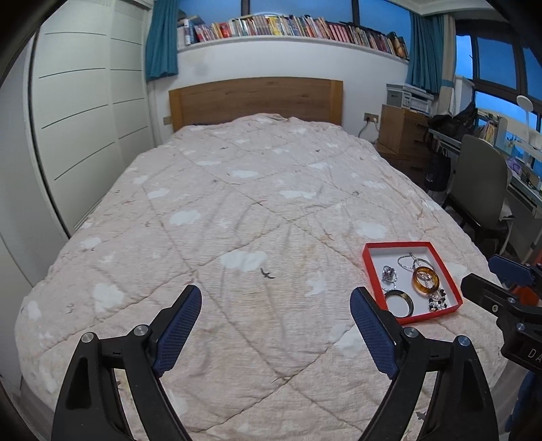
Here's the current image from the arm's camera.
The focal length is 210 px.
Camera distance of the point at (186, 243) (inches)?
The camera is 19.7 in from the point at (186, 243).

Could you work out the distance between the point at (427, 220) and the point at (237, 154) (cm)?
The distance is about 94.2 cm.

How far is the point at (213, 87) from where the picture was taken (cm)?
That's 145.3 cm.

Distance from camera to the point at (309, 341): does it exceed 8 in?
yes

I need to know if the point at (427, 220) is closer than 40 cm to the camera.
no

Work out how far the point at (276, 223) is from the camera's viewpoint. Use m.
Maybe 0.568 m.

